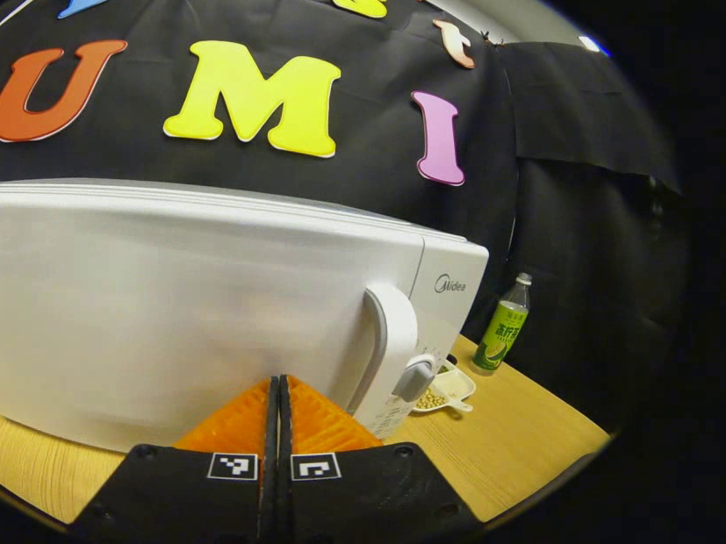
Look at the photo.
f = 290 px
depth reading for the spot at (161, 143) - 34.5 cm
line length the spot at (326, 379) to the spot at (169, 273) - 11.2 cm
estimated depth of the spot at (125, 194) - 8.1 cm
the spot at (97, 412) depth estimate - 9.2 cm
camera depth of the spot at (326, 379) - 15.7 cm
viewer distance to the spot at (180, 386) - 11.4 cm
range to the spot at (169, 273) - 9.5 cm
